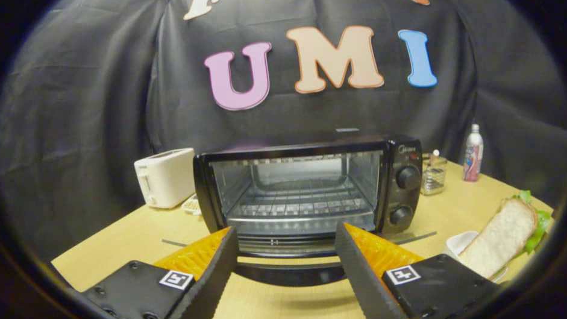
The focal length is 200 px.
- From the camera, how far is the toaster oven located at (308, 189), in cm? Tell me briefly.
- Maybe 48cm.
- From the camera, how far is pixel (185, 79), in cm? Tell me briefly.
- Maybe 76cm.
- From the camera, how far is the white toaster located at (164, 177), in cm? Tell me briefly.
- Maybe 50cm.
